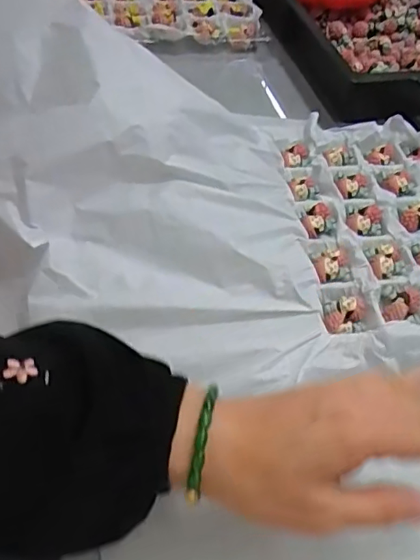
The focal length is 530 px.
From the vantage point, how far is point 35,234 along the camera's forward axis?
1.229 feet

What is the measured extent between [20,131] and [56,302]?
0.139 metres

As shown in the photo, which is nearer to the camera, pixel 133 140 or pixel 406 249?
pixel 133 140

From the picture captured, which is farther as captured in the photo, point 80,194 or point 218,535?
point 80,194

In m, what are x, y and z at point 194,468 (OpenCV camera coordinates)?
(-0.006, 0.083, 0.234)

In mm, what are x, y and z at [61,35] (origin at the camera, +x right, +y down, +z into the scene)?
(-111, -185, 405)

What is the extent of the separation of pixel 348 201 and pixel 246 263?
5.36 inches

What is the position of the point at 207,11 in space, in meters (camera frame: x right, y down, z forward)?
(-0.003, -0.354, 0.694)

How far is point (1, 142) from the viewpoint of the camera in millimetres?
403

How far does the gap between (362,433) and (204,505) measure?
12.5 centimetres

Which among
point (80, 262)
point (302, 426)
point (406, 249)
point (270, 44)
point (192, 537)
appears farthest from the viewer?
point (270, 44)

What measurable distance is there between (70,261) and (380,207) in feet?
0.870

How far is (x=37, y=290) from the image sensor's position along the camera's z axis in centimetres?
35.9

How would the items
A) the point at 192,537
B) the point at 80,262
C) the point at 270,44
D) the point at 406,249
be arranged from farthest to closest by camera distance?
the point at 270,44
the point at 406,249
the point at 80,262
the point at 192,537

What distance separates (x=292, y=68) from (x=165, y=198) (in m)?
0.368

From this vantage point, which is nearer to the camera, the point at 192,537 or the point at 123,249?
the point at 192,537

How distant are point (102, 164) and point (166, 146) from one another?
0.050 metres

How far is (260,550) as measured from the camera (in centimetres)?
30.2

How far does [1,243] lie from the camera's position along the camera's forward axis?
38.4 cm

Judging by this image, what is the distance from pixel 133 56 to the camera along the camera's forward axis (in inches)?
16.07

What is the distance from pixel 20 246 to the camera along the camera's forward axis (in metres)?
0.377

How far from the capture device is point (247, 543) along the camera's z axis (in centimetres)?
30.3

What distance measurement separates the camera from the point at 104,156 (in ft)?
1.264
